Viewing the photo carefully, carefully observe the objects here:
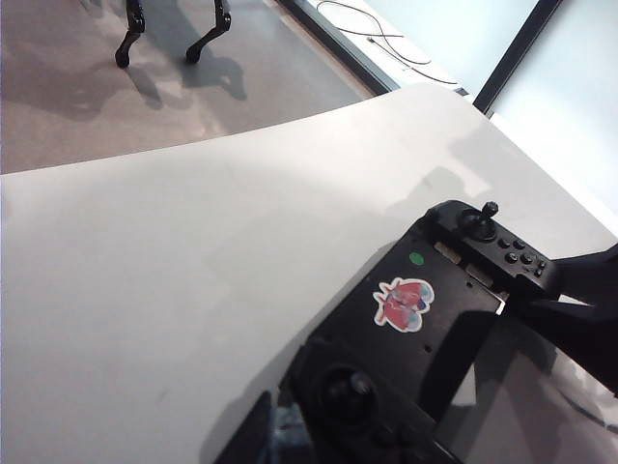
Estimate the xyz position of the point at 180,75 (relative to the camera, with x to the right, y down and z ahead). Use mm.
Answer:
(-504, -579, 1621)

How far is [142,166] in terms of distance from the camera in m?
0.332

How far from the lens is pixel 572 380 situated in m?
0.325

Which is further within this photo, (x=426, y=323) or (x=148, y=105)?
(x=148, y=105)

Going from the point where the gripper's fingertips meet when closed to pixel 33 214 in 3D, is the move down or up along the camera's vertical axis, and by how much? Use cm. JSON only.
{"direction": "up", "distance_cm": 5.0}

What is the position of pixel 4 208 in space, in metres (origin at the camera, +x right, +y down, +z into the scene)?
(-0.197, -0.016, 0.277)

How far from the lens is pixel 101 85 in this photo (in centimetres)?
147.2

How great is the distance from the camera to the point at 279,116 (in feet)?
5.358

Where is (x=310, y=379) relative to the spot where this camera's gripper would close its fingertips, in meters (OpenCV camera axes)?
(0.006, 0.038, 0.134)

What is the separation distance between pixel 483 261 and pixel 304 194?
149mm

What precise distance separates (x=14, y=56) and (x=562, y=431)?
1786 mm

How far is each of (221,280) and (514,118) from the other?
4.330 ft

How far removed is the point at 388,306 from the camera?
28.2 centimetres

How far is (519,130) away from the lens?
53.63 inches

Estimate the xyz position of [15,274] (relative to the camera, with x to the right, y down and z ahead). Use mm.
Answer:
(-174, 24, 254)

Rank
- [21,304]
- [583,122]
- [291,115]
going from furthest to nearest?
1. [291,115]
2. [583,122]
3. [21,304]

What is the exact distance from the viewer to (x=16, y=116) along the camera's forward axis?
1.285 meters

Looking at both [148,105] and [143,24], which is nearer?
[143,24]

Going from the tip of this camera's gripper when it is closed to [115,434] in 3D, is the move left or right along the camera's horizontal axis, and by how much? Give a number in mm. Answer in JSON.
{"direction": "left", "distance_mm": 91}

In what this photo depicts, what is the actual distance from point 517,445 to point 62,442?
0.858 feet

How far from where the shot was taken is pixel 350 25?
208.8 cm

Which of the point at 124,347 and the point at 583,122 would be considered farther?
the point at 583,122

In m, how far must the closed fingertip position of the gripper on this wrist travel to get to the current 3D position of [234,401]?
0.165

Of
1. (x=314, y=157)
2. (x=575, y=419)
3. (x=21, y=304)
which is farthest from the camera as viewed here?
(x=314, y=157)

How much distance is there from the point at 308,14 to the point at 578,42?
51.07 inches

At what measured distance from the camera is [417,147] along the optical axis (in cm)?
45.9

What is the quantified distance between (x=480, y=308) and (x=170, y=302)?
206mm
